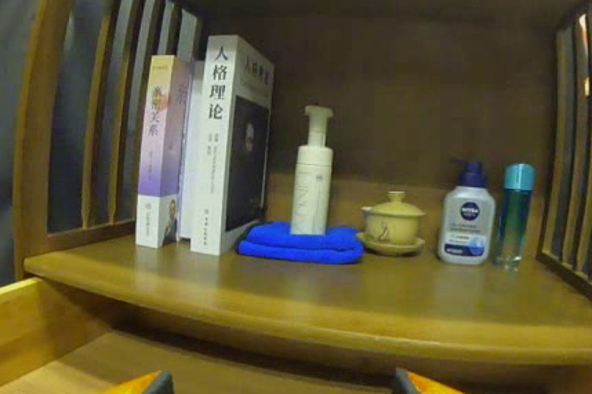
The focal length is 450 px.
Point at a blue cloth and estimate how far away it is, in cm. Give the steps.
Position in the image: (269, 243)
Edges: (244, 238), (362, 247)
Size in pixels = √((362 - 244)² + (247 - 238)²) = 118 px
Actual size ≈ 12.9 cm
Depth = focal length · actual size / size in pixels = 450 · 12.9 / 118 = 49.2 cm
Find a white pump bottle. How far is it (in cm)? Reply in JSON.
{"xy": [313, 171], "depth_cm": 53.2}
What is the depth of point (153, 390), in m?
0.123
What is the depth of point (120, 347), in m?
0.424
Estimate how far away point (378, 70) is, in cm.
60.7
